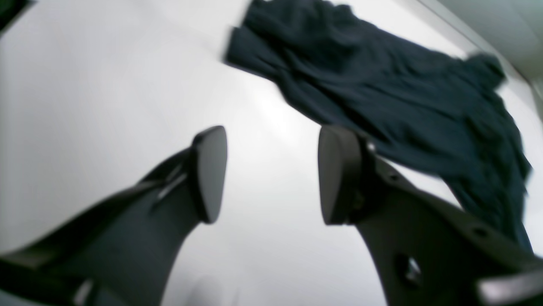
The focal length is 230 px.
Q: Estimate depth: the surface at (x=395, y=216). Measure in cm.
A: 7.2
Q: Which lies at the greater depth: the surface at (x=295, y=142) or the surface at (x=347, y=200)?
A: surface at (x=295, y=142)
Q: Is it the surface at (x=241, y=17) or the surface at (x=16, y=12) that's farther from the camera?
A: surface at (x=241, y=17)
Q: distance camera the surface at (x=208, y=104)
Measure in cm.
A: 23.8
Q: What distance is the surface at (x=88, y=81) from the camera at? Measure in cm.
A: 20.5
